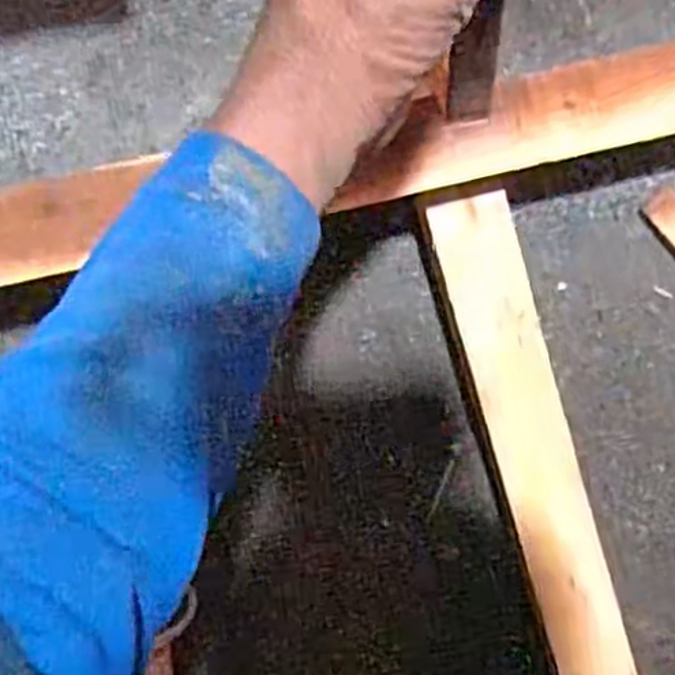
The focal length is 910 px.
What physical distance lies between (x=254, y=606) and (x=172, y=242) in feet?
1.177

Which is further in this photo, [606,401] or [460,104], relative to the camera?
[606,401]

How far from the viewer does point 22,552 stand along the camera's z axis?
7.64 inches

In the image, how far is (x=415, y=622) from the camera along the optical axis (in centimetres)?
53.7

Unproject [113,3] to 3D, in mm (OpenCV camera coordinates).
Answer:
(-130, -194, 532)

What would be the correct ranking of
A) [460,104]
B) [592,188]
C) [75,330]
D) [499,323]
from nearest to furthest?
[75,330] < [460,104] < [499,323] < [592,188]

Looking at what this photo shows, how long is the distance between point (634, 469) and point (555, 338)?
0.093m

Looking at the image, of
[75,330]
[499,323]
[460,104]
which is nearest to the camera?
[75,330]

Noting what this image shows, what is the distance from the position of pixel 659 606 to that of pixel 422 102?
1.090ft

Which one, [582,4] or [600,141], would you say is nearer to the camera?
[600,141]

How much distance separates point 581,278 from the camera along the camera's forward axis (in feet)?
1.784

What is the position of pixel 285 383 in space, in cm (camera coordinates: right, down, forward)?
(-3.1, 2.8, 54.7)

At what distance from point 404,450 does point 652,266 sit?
183mm

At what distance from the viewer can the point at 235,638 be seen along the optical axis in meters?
0.518

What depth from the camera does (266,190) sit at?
0.225 m

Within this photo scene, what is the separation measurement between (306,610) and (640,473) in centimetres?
21.8

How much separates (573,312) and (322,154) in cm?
34.4

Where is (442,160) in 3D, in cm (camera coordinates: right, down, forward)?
(5.0, -8.4, 43.8)

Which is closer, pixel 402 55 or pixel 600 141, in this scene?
pixel 402 55

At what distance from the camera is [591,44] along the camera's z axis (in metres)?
0.525

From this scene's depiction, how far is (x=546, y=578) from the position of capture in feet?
1.655

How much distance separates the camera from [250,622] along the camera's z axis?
52.3 cm

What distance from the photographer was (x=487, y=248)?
48.1 centimetres
